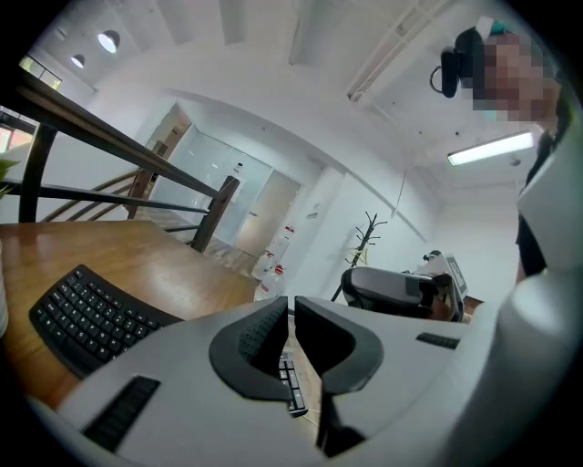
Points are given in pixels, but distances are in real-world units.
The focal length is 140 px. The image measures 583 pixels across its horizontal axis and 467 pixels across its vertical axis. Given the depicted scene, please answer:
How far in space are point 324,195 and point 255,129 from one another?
2.458 meters

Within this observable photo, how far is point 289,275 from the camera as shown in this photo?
6.142 ft

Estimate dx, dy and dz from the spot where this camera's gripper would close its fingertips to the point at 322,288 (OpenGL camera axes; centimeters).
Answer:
(39.4, -76.1, -164.2)

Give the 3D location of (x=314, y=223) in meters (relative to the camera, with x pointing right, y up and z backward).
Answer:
(0.313, 0.068, -1.982)

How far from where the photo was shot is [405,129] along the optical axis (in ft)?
5.946

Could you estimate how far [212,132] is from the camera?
299.5 centimetres

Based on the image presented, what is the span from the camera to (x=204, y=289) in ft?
1.197

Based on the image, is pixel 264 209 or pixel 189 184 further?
pixel 264 209

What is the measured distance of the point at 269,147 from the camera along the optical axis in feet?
10.635

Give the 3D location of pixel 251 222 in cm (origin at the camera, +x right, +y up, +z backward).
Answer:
(-102.6, 16.1, -333.6)

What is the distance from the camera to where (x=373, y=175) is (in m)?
1.802

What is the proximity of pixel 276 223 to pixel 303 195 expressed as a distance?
97.2 cm

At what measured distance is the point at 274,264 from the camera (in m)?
2.379

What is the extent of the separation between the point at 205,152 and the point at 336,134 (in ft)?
11.007

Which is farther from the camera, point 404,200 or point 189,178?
point 404,200

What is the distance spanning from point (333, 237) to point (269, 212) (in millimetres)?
2052

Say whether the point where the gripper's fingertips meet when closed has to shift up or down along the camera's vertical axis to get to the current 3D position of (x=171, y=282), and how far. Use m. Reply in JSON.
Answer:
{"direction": "down", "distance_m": 0.100}

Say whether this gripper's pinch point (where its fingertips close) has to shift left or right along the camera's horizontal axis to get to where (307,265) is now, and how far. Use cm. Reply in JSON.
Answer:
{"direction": "right", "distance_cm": 17.5}

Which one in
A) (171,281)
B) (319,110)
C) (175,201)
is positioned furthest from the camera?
(175,201)

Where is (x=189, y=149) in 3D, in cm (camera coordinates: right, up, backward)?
(-287.6, 219.6, -295.2)

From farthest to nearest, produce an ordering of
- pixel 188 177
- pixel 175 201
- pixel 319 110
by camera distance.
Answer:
pixel 175 201
pixel 319 110
pixel 188 177

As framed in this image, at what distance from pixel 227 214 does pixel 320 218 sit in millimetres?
2443

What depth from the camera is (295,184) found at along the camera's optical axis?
11.368ft

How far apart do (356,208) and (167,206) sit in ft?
6.686

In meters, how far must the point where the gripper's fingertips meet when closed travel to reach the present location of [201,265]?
0.532

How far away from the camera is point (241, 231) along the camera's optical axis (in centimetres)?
330.8
